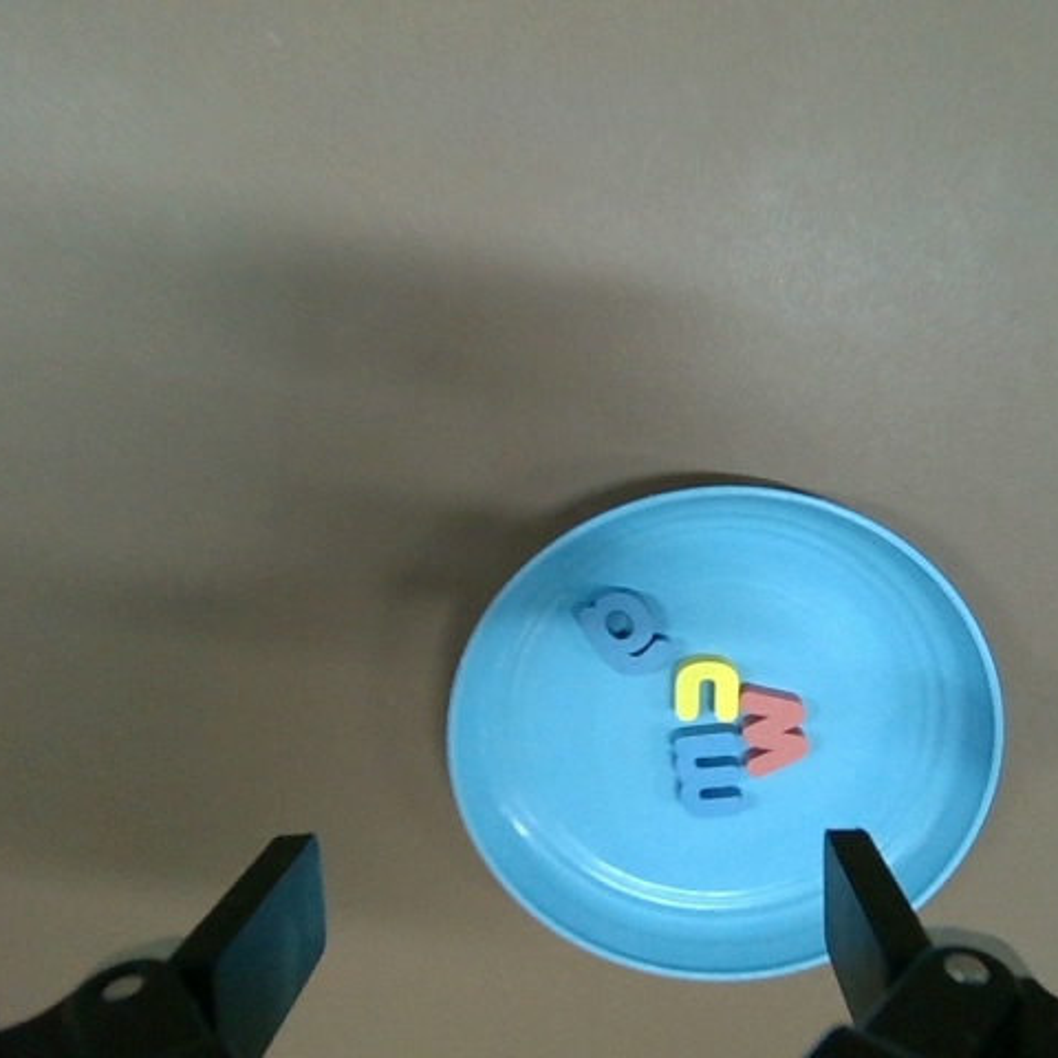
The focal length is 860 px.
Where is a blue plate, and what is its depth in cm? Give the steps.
Position in the image: (653, 799)
Edge pixels: (490, 867), (956, 593)
Span in pixels = √((956 − 490)² + (867 − 593)²) = 541 px
Physical span ≈ 19.5 cm
Depth = focal length × physical span / span in pixels = 860 × 19.5 / 541 = 31.0 cm
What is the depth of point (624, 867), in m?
0.337
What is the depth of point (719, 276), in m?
0.282
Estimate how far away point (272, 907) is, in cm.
12.8
